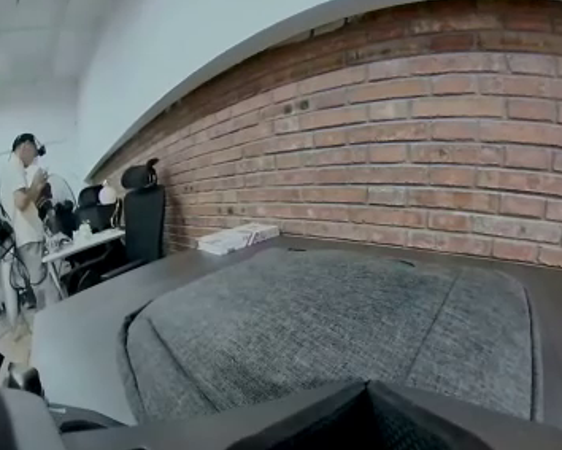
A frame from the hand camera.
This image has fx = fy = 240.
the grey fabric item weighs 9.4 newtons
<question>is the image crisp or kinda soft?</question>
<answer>kinda soft and a bit blurry</answer>
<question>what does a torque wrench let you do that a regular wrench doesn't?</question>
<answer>it lets you tighten a bolt to a specific torque so you don't over- or under-tighten it.</answer>
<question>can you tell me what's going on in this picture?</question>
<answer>a grey fabric item lies on a dark surface in front of a wall, with someone in a cap standing near a desk and office chairs off to the left.</answer>
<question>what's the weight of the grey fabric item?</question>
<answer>9.4 newtons</answer>
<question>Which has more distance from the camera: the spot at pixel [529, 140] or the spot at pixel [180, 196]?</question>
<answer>The spot at pixel [180, 196]</answer>
